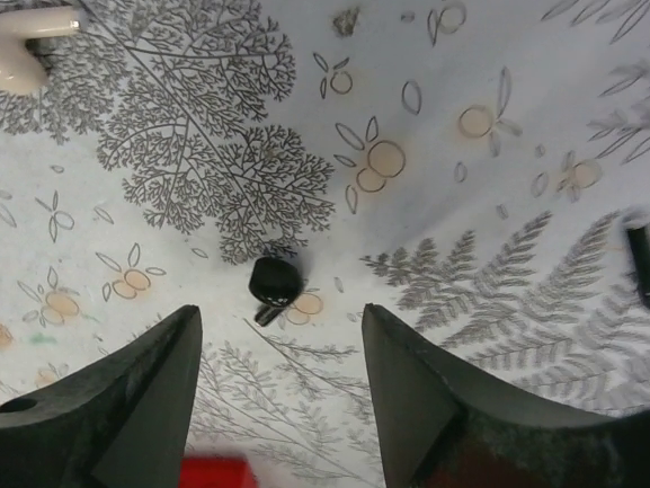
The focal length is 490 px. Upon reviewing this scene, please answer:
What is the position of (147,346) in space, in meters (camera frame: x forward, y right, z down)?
(0.102, -0.039, 0.022)

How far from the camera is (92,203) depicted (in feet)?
0.489

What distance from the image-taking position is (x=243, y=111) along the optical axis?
0.129m

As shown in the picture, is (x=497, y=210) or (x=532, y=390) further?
(x=532, y=390)

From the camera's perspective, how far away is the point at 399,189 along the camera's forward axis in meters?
0.141

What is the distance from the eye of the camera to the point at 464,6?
0.368ft

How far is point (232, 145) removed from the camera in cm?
13.5

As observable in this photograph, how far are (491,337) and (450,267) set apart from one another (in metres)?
0.036

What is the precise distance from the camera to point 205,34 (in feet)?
0.385

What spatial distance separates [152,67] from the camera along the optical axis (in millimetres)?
123

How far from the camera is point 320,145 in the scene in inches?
5.27

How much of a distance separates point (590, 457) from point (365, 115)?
0.325ft

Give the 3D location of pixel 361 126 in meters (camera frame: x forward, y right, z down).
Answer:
(0.130, 0.009, -0.031)

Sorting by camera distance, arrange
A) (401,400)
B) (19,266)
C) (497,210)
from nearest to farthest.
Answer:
(401,400) → (497,210) → (19,266)

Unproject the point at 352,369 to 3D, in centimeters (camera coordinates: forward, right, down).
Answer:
(18.9, 1.0, 4.8)

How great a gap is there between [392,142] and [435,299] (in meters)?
0.059

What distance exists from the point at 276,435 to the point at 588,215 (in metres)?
0.157

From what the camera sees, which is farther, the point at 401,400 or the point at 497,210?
the point at 497,210

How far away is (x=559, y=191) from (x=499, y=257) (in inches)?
1.02

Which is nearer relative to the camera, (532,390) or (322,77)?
(322,77)

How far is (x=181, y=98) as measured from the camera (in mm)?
127

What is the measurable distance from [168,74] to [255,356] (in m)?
0.110

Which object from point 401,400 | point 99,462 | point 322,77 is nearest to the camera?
point 99,462
